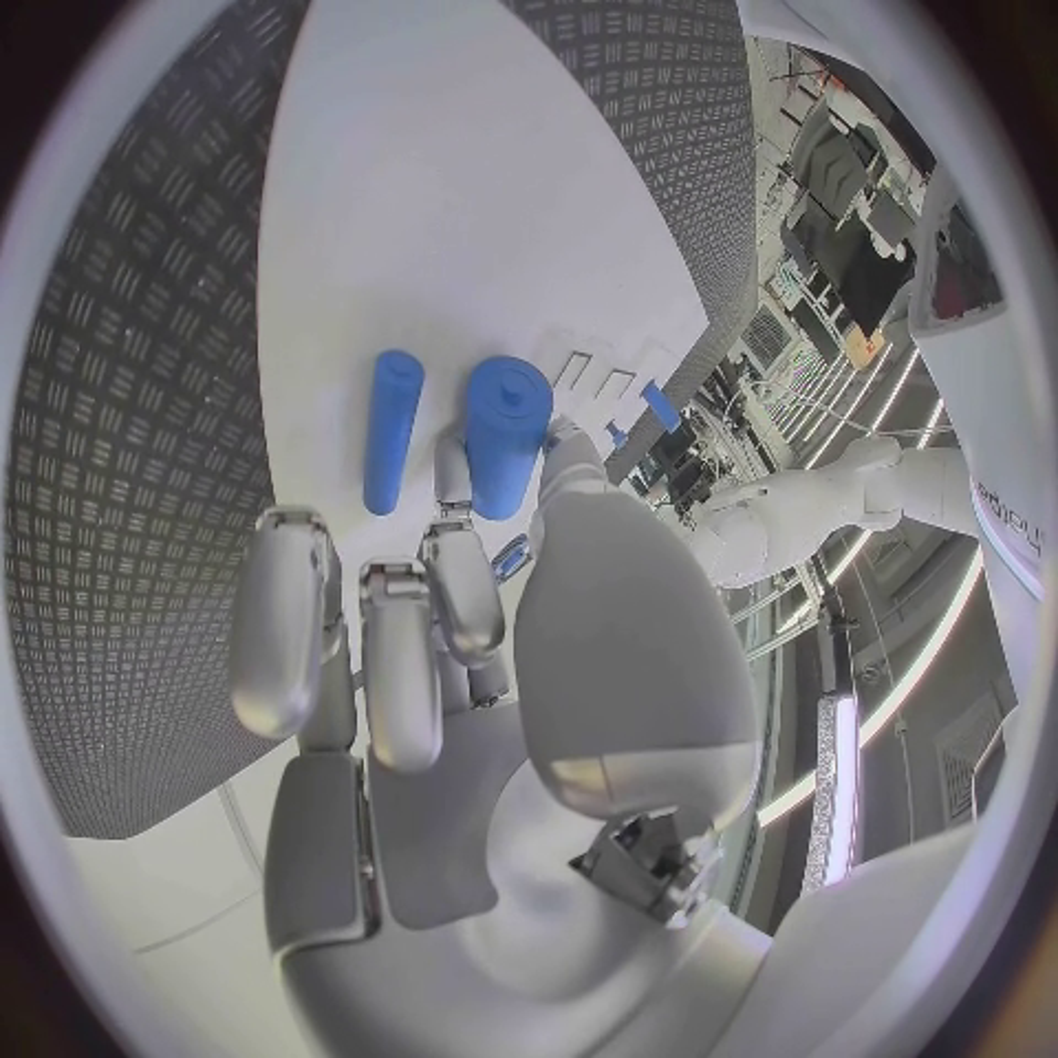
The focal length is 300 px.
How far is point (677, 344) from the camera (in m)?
0.246
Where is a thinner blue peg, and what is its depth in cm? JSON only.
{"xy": [389, 430], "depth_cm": 8.6}
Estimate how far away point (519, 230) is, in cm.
7.6
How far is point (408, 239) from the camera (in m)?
0.059
